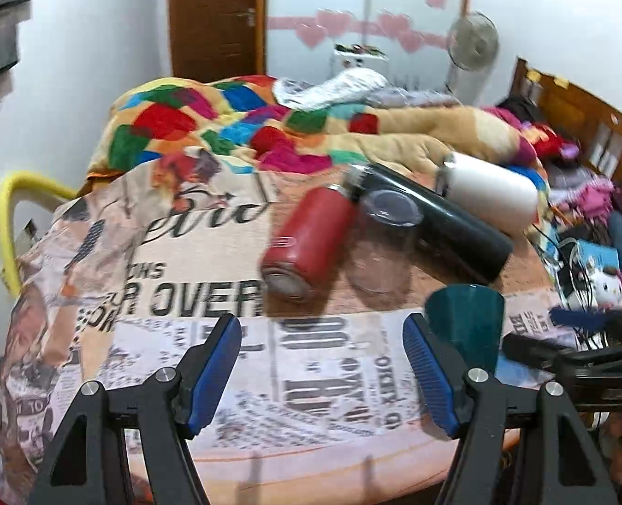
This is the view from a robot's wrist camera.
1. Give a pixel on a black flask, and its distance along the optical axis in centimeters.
x=433, y=221, 26.9 cm
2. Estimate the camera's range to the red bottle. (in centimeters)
Around 24.1 cm
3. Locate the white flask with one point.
x=488, y=189
